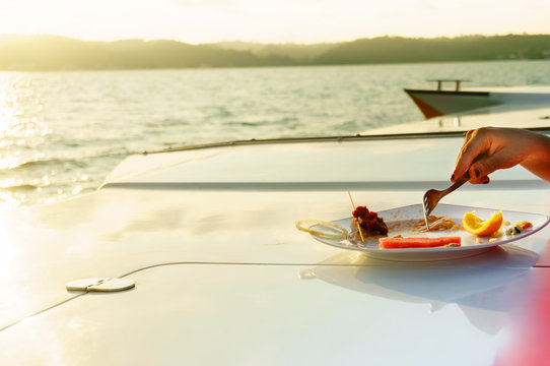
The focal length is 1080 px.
- the fork range from camera (meters): 1.22
- point 139,286 camera depth (meters): 1.20
- camera-to-point 445,223 distance (meters): 1.26
- point 4,312 z distance from camera (meters): 1.15
- point 136,285 z-depth (meters): 1.20
